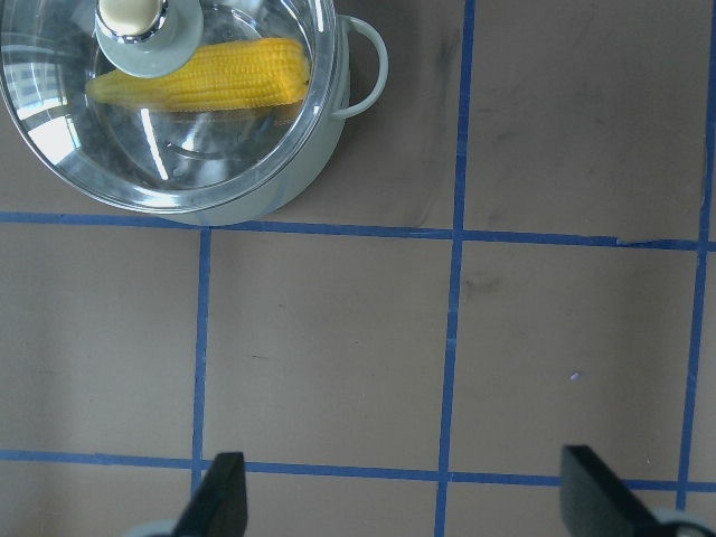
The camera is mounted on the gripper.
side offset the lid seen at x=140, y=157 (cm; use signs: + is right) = -20
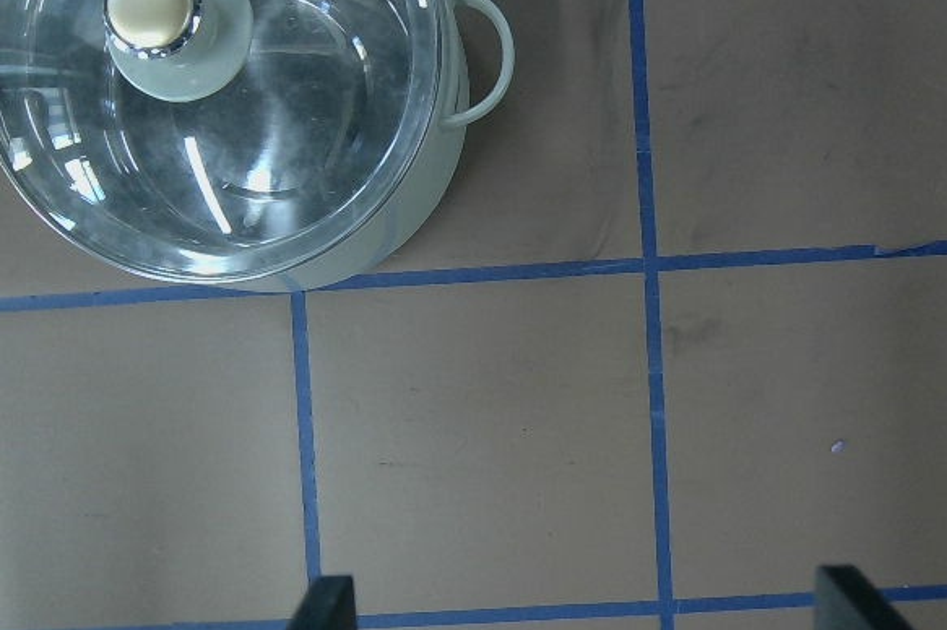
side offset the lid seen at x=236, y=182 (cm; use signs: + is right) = -19
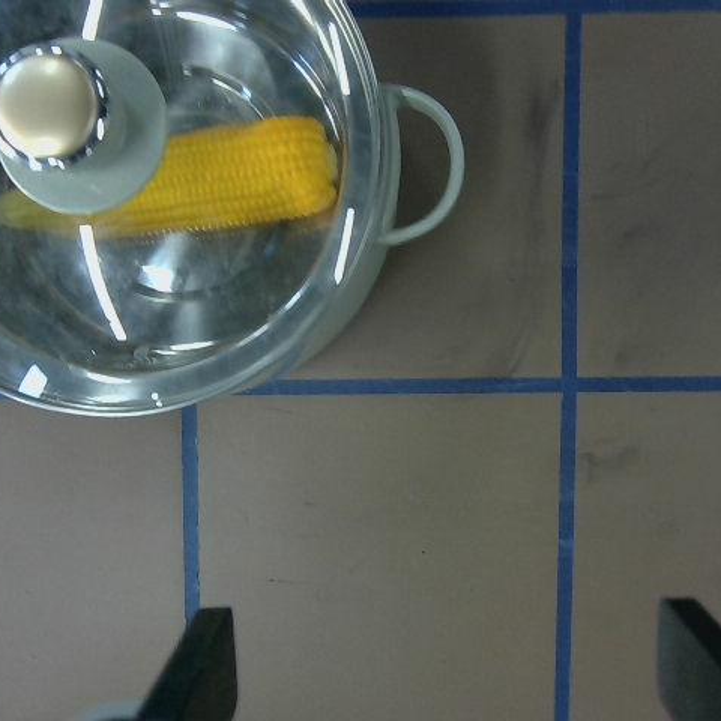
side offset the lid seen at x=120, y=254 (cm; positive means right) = -16
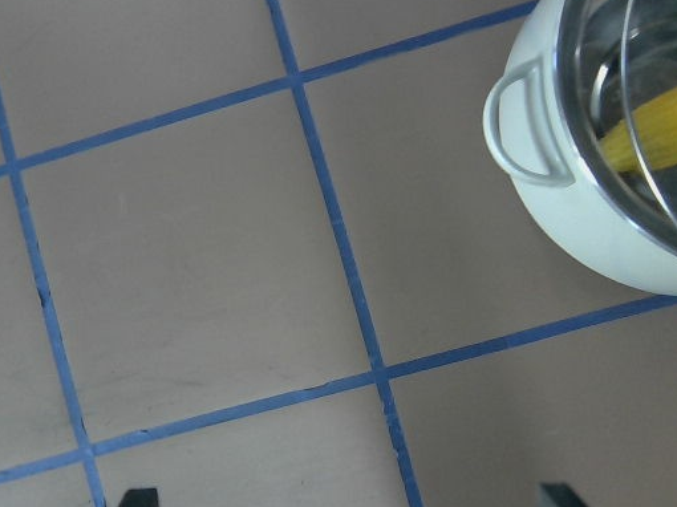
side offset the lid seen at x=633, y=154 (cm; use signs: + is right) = 19
